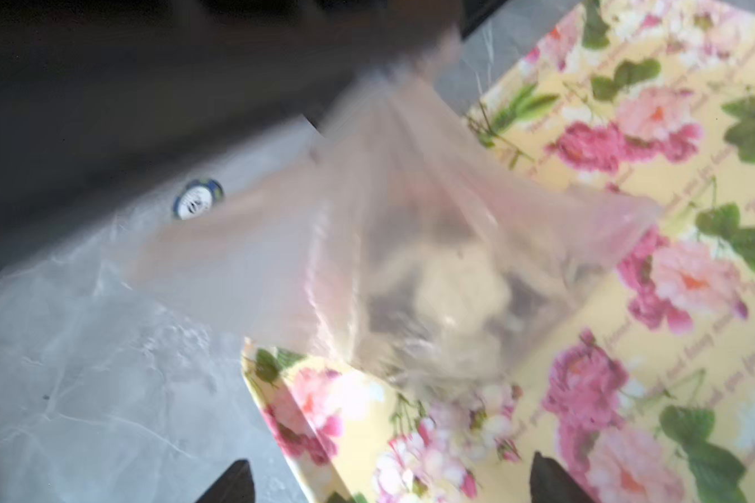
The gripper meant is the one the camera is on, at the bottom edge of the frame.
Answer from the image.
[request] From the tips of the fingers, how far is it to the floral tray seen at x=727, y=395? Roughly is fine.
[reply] Roughly 14 cm.
